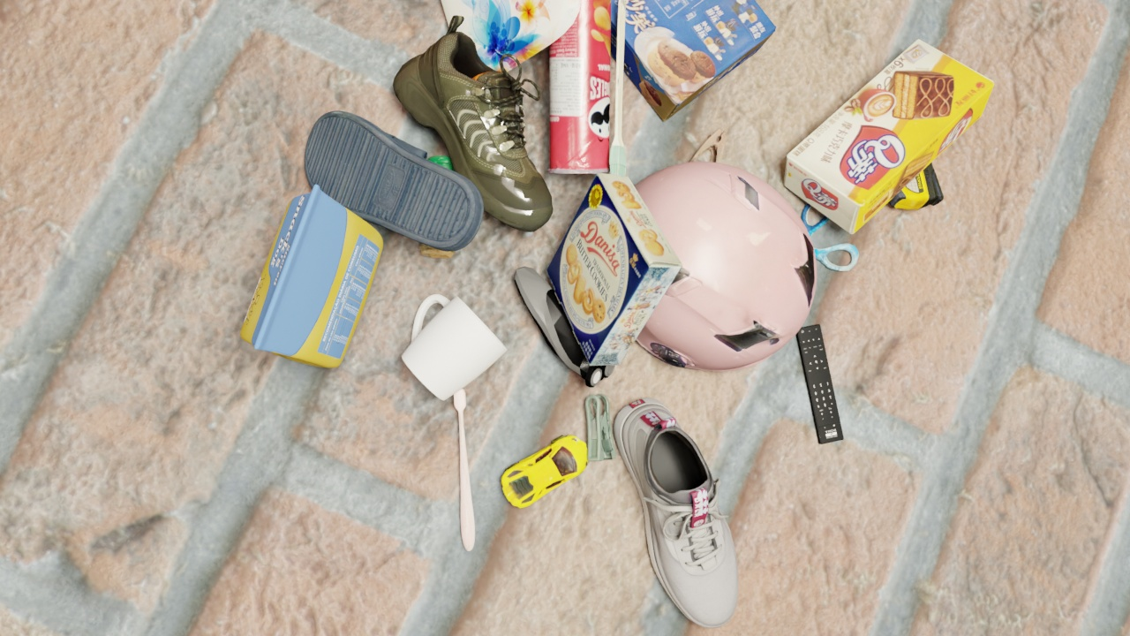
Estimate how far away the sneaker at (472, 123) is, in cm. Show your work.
Edge pixels: (414, 56), (546, 223)
True size parallel to the image plane ≈ 22.7 cm
Apparent size = √((546 - 414)² + (223 - 56)²) = 213 px
Focal length ≈ 810 px
Depth = focal length × true size / apparent size = 810 × 22.7 / 213 = 86.3 cm
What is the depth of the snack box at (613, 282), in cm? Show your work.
Edge pixels: (624, 176), (591, 366)
True size parallel to the image plane ≈ 19.9 cm
Apparent size = √((624 - 591)² + (366 - 176)²) = 193 px
Depth = focal length × true size / apparent size = 810 × 19.9 / 193 = 83.5 cm
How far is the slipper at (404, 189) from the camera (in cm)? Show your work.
Edge pixels: (308, 138), (478, 230)
True size parallel to the image plane ≈ 20.6 cm
Apparent size = √((478 - 308)² + (230 - 138)²) = 193 px
Depth = focal length × true size / apparent size = 810 × 20.6 / 193 = 86.5 cm
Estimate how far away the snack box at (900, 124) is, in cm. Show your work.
Edge pixels: (808, 204), (960, 62)
True size parallel to the image plane ≈ 24.5 cm
Apparent size = √((960 - 808)² + (204 - 62)²) = 208 px
Depth = focal length × true size / apparent size = 810 × 24.5 / 208 = 95.4 cm
